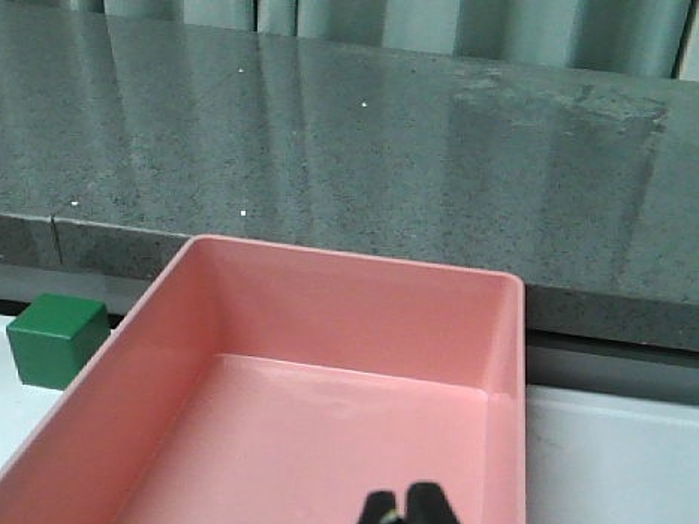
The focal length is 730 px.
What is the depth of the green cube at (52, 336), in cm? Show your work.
Actual size ≈ 7.0 cm
Endpoints: (19, 377), (83, 300)
Size in pixels = √((83 - 19)² + (377 - 300)²) = 100 px
Distance from the camera = focal length × actual size / size in pixels = 730 × 7.0 / 100 = 51.1 cm
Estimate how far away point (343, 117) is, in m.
0.792
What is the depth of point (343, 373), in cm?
56.1
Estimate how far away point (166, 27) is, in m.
1.042
